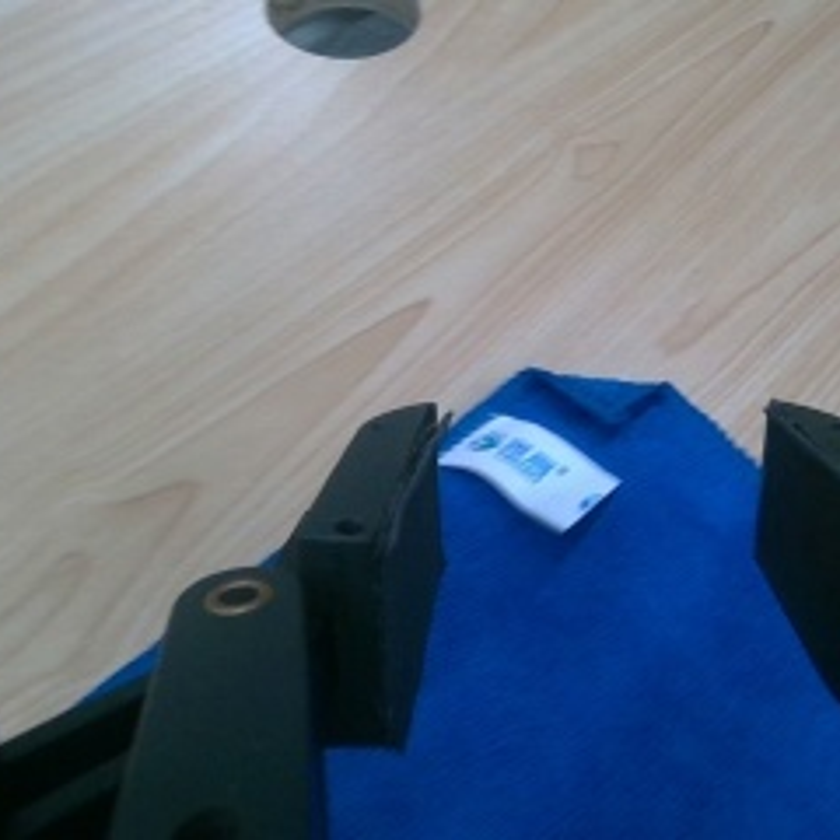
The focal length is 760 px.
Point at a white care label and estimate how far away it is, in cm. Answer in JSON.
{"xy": [512, 453], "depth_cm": 16.1}
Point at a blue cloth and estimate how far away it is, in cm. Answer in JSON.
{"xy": [628, 715], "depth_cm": 15.4}
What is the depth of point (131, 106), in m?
0.216
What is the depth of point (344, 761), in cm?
14.3
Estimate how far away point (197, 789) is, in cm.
5.0
